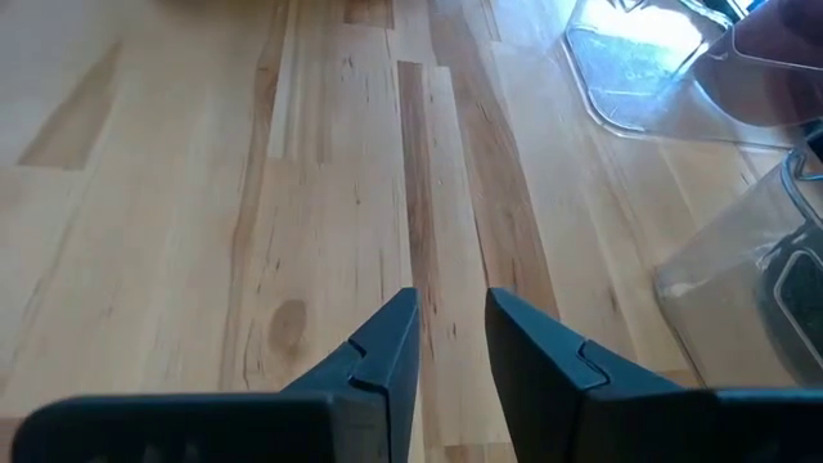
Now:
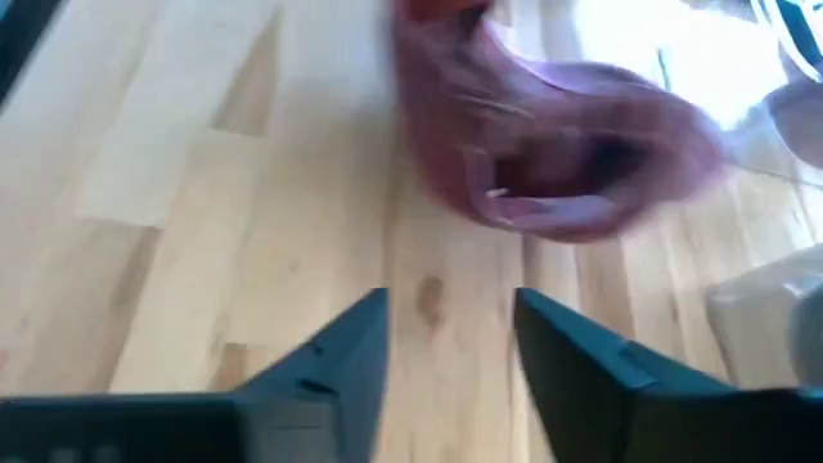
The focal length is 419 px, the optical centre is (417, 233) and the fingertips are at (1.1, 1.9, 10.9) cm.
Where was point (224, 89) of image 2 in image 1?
[39, 128]
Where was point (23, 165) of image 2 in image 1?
out of view
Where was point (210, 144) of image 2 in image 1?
[15, 180]
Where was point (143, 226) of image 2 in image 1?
out of view
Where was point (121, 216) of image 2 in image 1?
out of view
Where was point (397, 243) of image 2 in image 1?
[250, 267]
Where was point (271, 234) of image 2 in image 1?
[83, 270]
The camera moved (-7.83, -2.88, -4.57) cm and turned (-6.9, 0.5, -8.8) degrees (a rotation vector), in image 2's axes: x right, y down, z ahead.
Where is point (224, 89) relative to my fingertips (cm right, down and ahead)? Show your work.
Match in image 1: (39, 128)
Lens distortion: small
Corrected for the turn = (39, 128) rotated by (6.9, -0.5, 8.8) degrees = (40, 10)
Disparity in x = 40 − 224 = -184 px
Pixels from centre = 40 − 417 = -377 px
Depth = (focal length × move right − pixels from centre × move ahead) ÷ disparity = (419 × (-7.83) − (-377) × (-4.57)) ÷ (-184) = (-3280.77 − 1722.89) ÷ (-184) = -5003.66 ÷ (-184) = 27.2 cm
Right of the camera ≈ -12.7 cm
Down from the camera ≈ -9.5 cm
From the fingertips = (right, down, depth) − fingertips = (-12.7, -9.5, 27.2) − (1.1, 1.9, 10.9) = (-13.8, -11.4, 16.3) cm
Between the fingers? no
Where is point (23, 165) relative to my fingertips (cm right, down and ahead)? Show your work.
Match in image 1: out of view, so can't triangulate
Estimated depth ≈ 21.6 cm
Right of the camera ≈ -20.6 cm
Down from the camera ≈ -3.6 cm
From the fingertips = (right, down, depth) − fingertips = (-20.6, -3.6, 21.6) − (1.1, 1.9, 10.9) = (-21.7, -5.5, 10.7) cm
Between the fingers? no
